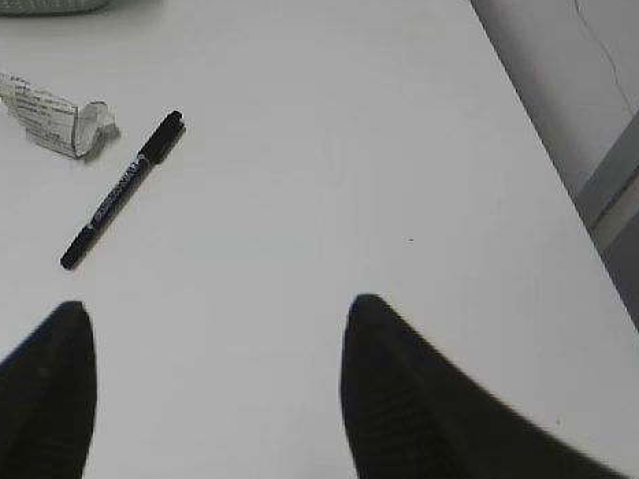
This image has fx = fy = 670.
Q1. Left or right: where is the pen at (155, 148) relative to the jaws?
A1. Left.

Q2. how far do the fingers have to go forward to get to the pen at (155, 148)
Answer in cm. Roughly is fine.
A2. Approx. 32 centimeters.

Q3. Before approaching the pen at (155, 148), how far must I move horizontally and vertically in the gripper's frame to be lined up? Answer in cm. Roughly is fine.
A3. Left 4 centimeters / down 7 centimeters.

